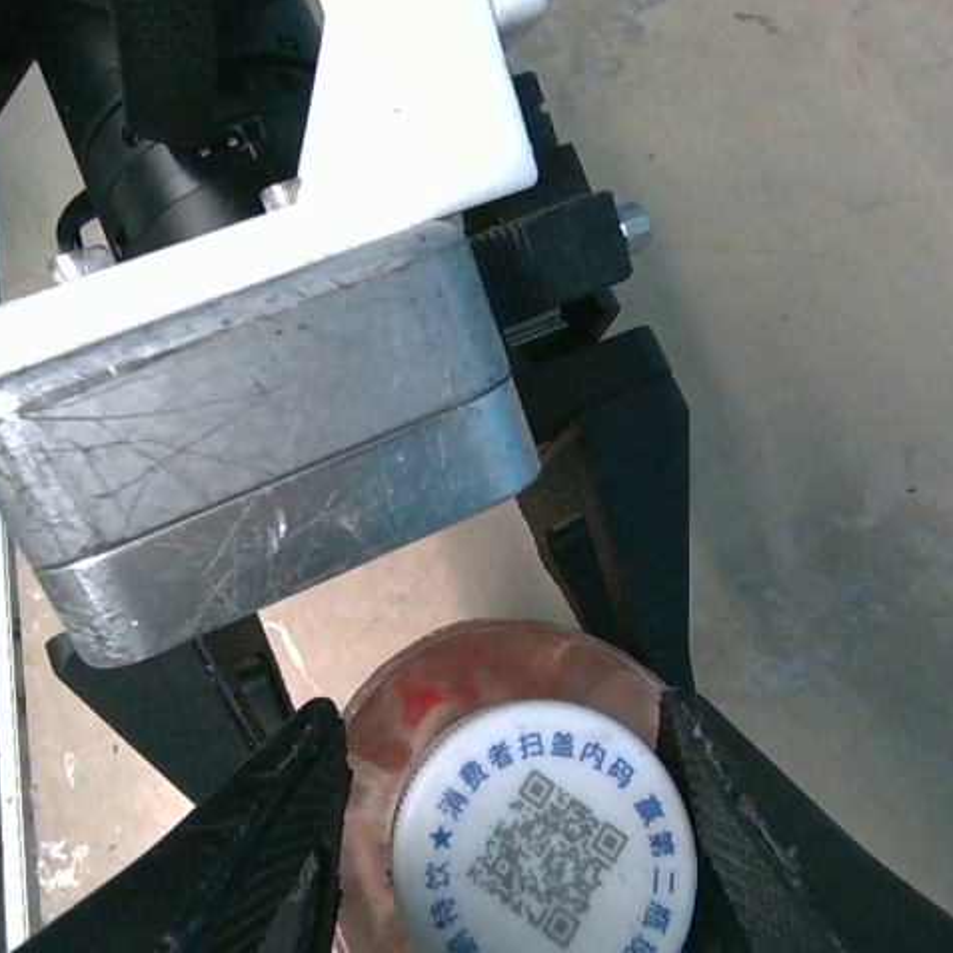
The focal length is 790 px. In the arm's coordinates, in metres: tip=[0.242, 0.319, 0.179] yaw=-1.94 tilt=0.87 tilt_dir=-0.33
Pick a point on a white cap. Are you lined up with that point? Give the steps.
White cap: at (540, 832)
Where the gripper would land if it went straight down: (501, 735)
Offset right in the picture ≈ 0.005 m
Offset up in the picture ≈ -0.010 m
Picture right, in the arm's axes = (cos(yaw), sin(yaw)) = (cos(-1.94), sin(-1.94)) = (-0.361, -0.933)
Picture up, in the arm's axes = (-sin(yaw), cos(yaw)) = (0.933, -0.361)
Move = offset right × picture right + offset up × picture up = 0.005 × (-0.361, -0.933) + (-0.010) × (0.933, -0.361) = (-0.011, -0.001) m
New position = tip + move = (0.242, 0.319) + (-0.011, -0.001) = (0.231, 0.318) m
Distance to move = √((-0.011)² + (-0.001)²) = 0.011 m
Lined up (within 0.02 m)? 0.011 < 0.02, so yes
